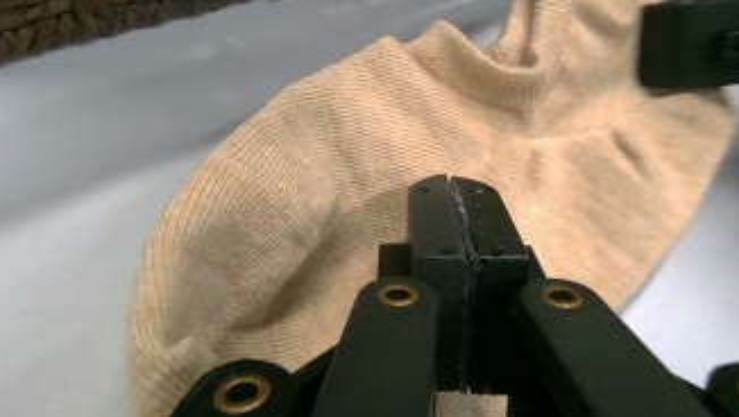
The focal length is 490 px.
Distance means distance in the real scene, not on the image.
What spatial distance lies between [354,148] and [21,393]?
69mm

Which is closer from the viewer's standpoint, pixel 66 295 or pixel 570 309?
pixel 570 309

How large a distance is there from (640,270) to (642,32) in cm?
6.7

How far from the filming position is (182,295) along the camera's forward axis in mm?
80

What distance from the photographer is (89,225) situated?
0.320 feet

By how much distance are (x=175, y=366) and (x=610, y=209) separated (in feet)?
0.339

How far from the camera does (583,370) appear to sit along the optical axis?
0.179ft

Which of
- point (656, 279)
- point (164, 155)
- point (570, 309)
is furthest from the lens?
point (656, 279)

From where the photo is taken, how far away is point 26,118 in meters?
0.107

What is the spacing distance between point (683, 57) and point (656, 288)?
2.50 inches

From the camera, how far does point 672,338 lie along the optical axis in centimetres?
12.3

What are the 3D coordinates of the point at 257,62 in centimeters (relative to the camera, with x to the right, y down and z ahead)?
(-3.0, -4.0, 13.6)

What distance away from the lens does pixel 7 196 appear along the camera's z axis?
9.6cm

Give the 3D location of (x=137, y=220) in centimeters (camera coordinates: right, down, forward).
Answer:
(-4.6, 0.2, 10.1)

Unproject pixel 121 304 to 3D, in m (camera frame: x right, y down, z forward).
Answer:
(-0.045, 0.017, 0.091)

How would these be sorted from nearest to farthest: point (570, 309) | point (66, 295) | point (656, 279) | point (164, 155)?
1. point (570, 309)
2. point (66, 295)
3. point (164, 155)
4. point (656, 279)

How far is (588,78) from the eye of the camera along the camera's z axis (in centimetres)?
12.5

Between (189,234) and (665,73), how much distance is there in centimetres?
13.0

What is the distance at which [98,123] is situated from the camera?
0.111m

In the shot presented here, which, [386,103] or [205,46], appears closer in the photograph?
[386,103]

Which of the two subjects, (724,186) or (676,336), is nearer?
(676,336)

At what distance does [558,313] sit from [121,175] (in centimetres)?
9.0

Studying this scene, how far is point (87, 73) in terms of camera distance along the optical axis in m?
0.118
